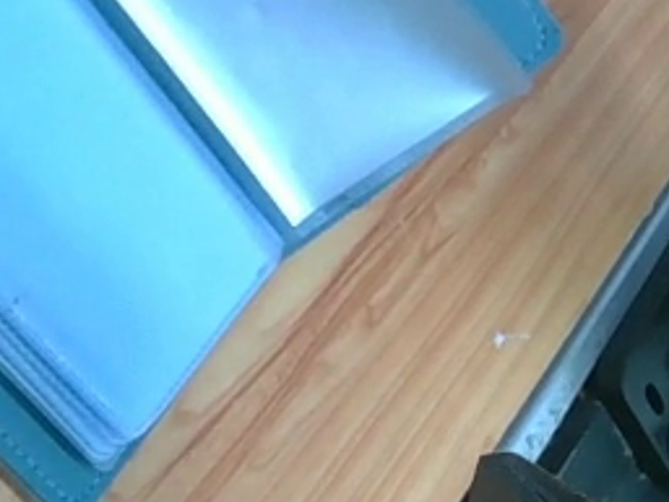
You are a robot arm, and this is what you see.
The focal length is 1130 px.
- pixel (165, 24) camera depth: 22.8 centimeters
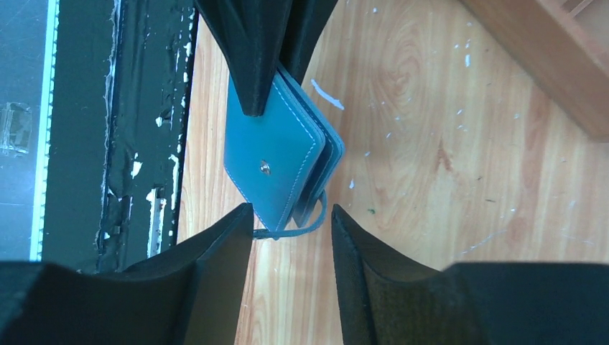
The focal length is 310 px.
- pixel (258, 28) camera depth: 10.4 centimeters
